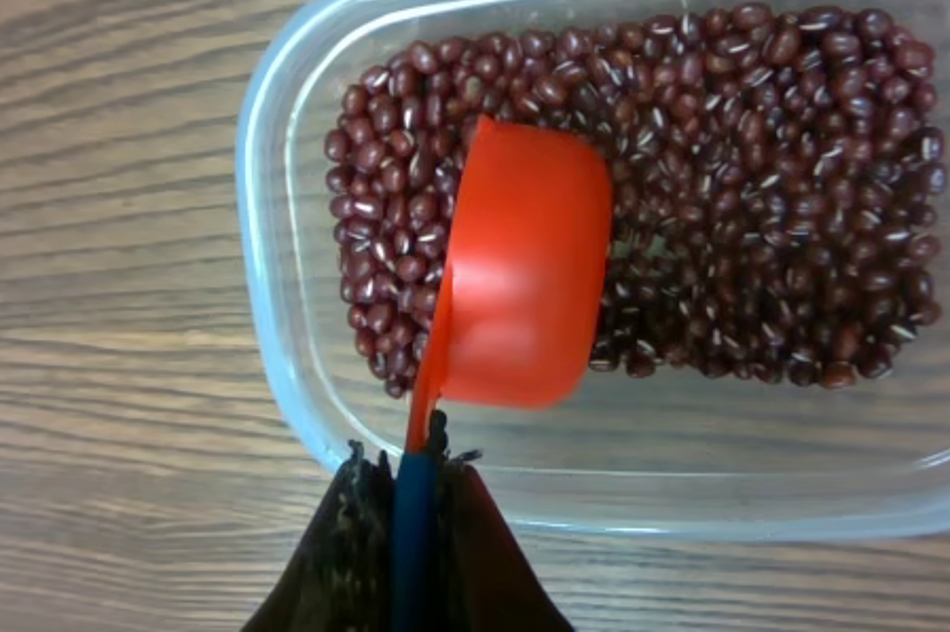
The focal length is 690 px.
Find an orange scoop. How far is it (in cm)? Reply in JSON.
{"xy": [513, 324], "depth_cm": 12.9}
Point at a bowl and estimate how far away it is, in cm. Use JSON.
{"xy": [678, 453], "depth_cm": 20.7}
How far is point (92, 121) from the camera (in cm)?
22.8
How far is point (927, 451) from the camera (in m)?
0.192
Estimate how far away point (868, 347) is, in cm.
15.8
